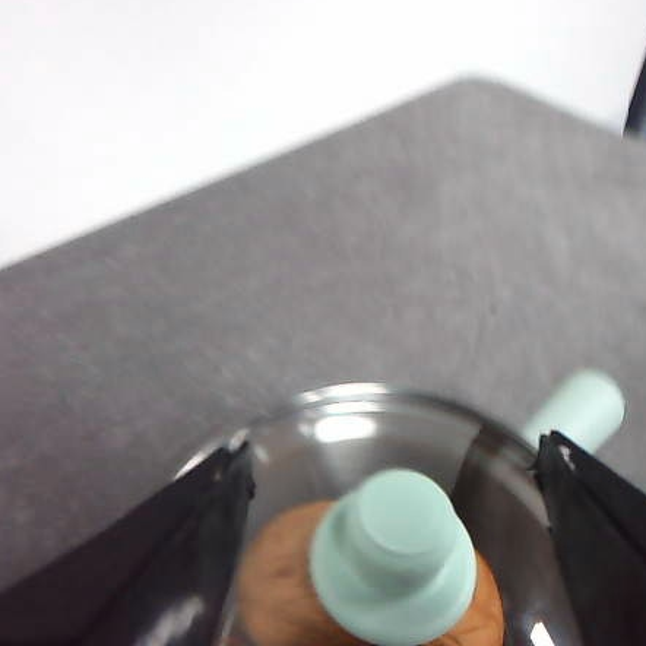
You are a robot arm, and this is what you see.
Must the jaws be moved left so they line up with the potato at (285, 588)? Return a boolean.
True

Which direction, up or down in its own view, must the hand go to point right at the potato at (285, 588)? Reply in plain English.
The gripper should go down.

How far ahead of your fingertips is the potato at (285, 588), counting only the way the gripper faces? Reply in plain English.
Something like 6.7 cm.

